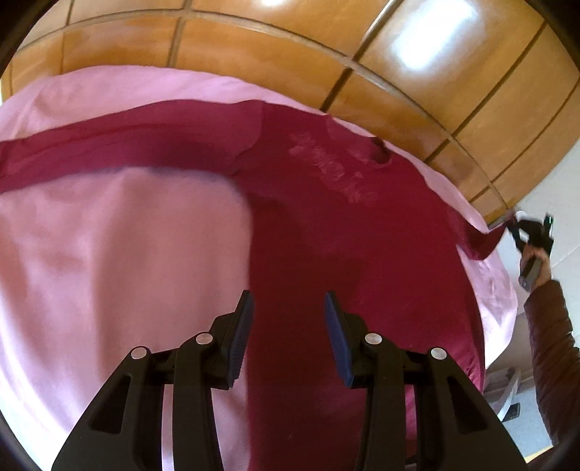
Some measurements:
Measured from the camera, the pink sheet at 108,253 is 5.0 inches away.
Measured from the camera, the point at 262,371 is 5.4 inches away.
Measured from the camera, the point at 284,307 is 6.6 inches away.
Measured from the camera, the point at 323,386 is 5.7 inches away.
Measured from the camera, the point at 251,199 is 8.4 inches away.
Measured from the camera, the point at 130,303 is 4.8 inches away.
